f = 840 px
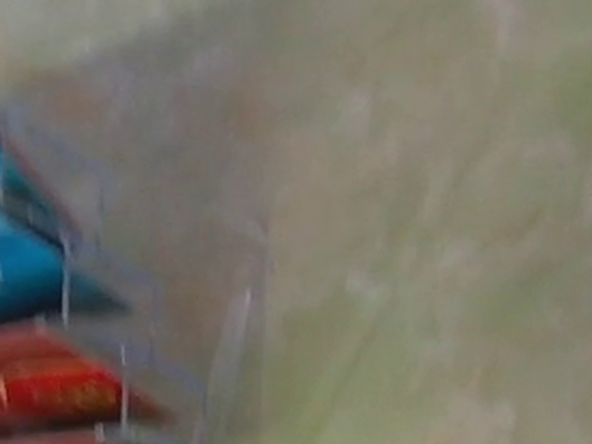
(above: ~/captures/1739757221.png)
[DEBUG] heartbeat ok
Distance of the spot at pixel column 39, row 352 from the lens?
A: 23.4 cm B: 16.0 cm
A
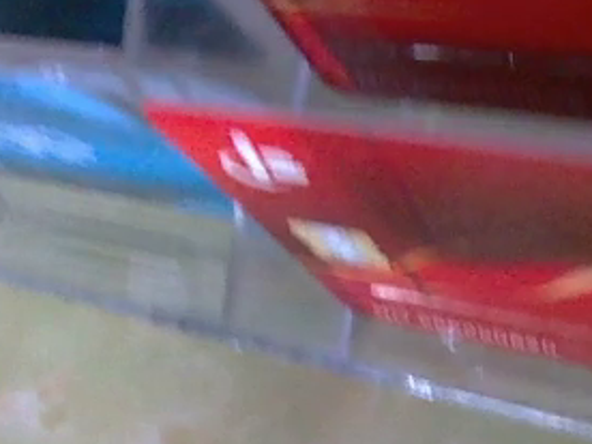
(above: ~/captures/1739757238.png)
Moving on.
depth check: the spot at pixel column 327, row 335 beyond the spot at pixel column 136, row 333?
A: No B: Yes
A
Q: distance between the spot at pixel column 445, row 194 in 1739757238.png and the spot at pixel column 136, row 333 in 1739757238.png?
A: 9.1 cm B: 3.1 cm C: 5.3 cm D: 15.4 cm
A
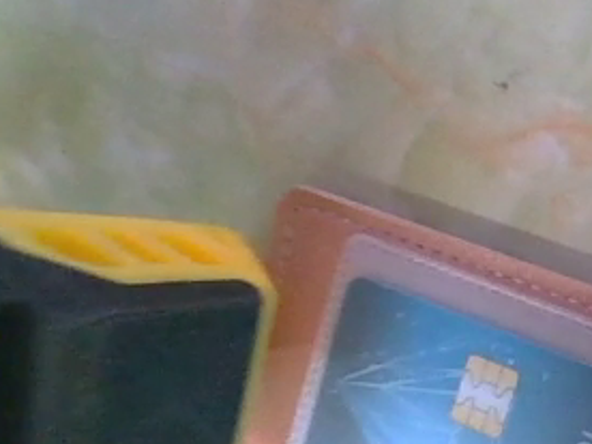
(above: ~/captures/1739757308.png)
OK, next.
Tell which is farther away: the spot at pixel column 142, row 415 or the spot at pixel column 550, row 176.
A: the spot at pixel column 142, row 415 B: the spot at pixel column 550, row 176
B
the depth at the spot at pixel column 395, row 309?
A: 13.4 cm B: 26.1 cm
A
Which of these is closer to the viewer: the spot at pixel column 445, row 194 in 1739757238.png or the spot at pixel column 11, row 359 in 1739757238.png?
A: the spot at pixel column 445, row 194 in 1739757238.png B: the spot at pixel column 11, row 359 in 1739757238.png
A
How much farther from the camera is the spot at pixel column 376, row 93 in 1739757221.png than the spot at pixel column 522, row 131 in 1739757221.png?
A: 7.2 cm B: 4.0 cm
B
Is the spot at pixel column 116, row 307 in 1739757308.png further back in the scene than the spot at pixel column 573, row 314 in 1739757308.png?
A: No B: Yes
A
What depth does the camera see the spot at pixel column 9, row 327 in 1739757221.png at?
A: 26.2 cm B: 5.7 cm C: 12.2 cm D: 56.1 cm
A
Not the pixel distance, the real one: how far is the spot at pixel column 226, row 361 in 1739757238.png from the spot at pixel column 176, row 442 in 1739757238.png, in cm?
1.7 cm
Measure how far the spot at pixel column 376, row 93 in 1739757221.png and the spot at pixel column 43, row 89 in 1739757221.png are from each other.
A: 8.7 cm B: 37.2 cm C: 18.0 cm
C
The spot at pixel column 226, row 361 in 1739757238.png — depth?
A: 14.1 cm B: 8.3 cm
A
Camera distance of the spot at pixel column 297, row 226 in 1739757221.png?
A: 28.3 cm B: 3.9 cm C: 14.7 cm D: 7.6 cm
A
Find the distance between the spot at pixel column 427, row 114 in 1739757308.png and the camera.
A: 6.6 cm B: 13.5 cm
B
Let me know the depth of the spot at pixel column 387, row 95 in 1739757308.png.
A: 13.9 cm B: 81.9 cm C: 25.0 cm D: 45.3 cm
A
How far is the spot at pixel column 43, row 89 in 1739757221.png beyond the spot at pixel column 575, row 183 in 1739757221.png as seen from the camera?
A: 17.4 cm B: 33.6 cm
A
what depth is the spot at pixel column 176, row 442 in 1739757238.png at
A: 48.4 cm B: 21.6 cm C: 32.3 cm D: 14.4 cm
D
